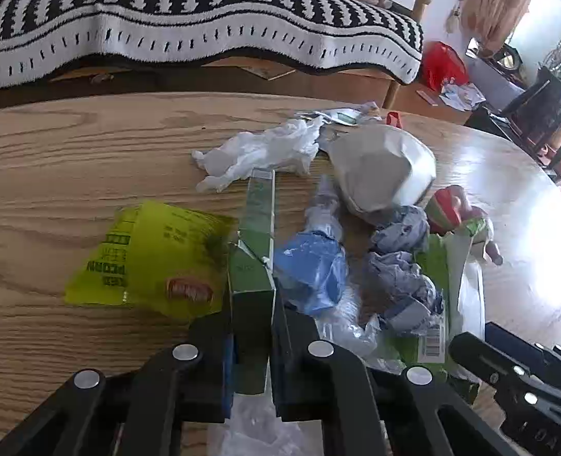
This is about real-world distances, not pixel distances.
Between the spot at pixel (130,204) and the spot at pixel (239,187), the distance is 80 mm.
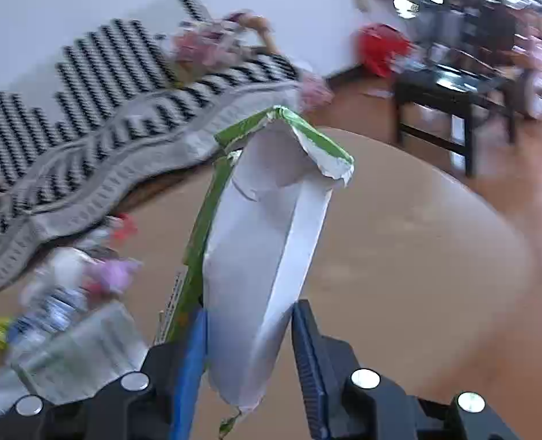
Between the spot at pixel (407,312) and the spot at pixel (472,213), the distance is 144 mm.
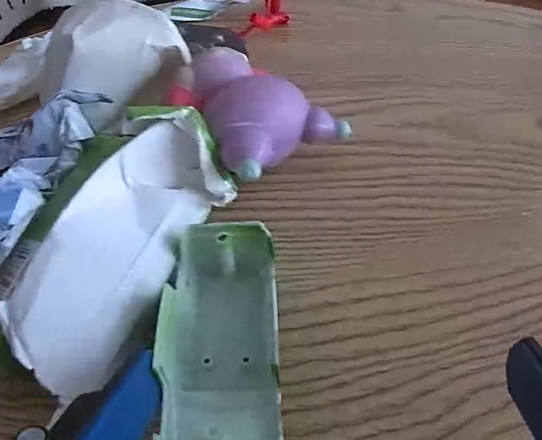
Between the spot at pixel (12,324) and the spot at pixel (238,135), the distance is 105 mm.
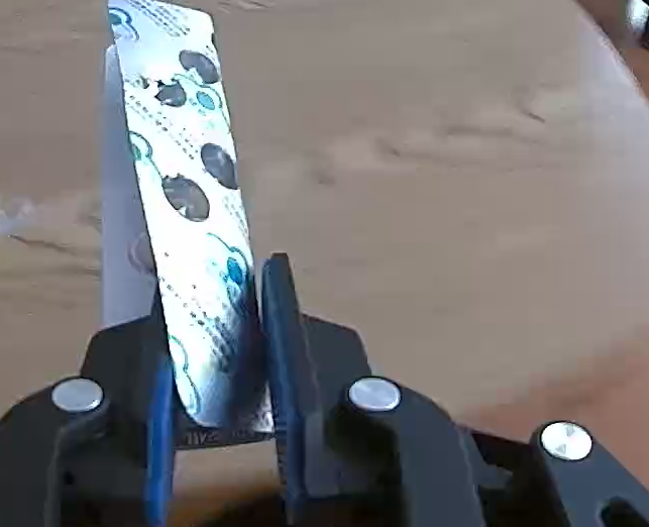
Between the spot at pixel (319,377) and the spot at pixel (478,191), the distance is 242 mm.
